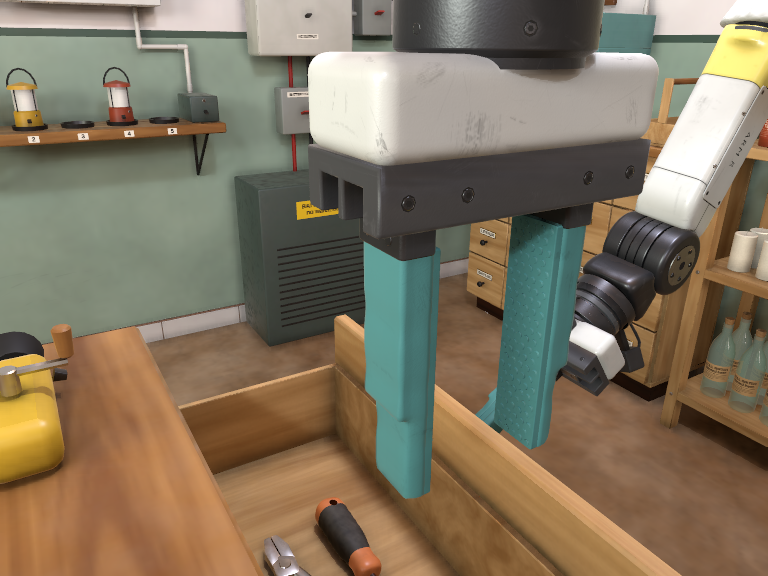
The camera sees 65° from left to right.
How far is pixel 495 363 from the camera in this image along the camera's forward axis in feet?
7.823

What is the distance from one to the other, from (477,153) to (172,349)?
2478 millimetres

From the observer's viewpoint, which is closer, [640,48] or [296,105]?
[640,48]

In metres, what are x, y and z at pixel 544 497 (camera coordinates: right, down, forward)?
(0.126, 0.164, 0.474)

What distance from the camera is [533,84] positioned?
0.175 metres

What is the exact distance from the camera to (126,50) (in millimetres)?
2136

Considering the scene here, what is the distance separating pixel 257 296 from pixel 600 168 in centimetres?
237.1

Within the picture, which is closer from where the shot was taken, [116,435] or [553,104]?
[553,104]

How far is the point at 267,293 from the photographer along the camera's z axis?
7.888 feet

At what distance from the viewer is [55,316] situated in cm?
230.4

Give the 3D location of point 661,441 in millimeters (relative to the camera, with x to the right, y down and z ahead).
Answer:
(885, 489, 1924)

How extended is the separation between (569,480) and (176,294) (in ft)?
5.543

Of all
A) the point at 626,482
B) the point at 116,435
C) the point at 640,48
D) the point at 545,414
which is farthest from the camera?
the point at 640,48

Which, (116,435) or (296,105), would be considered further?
(296,105)

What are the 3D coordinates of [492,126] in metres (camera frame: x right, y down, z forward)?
(0.031, -0.046, 0.172)

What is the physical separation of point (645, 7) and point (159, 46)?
5.722ft

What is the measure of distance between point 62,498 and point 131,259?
7.003 feet

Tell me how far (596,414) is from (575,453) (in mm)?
252

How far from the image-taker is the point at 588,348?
22.74 inches

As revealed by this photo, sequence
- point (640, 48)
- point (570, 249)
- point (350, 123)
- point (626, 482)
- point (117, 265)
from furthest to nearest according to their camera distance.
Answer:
point (117, 265), point (640, 48), point (626, 482), point (570, 249), point (350, 123)

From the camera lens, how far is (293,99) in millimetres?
2426

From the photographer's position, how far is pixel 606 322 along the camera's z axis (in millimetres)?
602

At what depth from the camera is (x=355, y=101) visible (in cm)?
16.1
